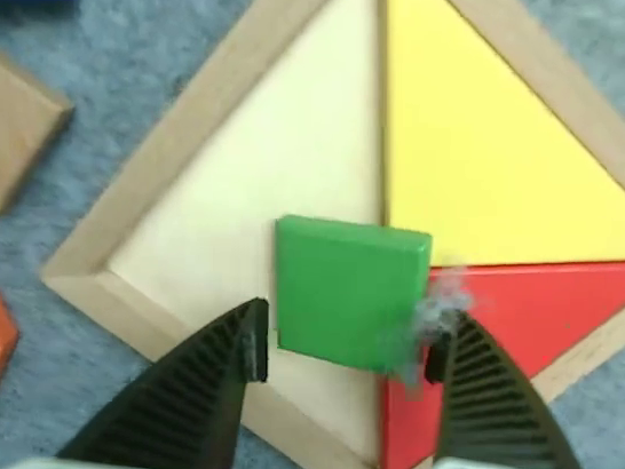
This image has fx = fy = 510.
The direct distance between the flat green wooden square at [351, 288] and the square wooden tray at [190, 133] works out to 5.1 centimetres.
As the crow flies, point [490, 452] to point [263, 81] is 8.6 centimetres.
Looking through the camera, point [490, 452] is about 8.1 centimetres away.
Looking through the camera, the square wooden tray at [190, 133] is about 11.3 centimetres away.
Point [450, 364] has a depth from the camera of 10.0 centimetres.
From point [221, 47] to point [475, 173] it is 6.2 centimetres.
Measured from the camera, the flat green wooden square at [351, 288] is 12.0 centimetres away.
The photo places point [221, 47] at a depth of 10.6 centimetres.
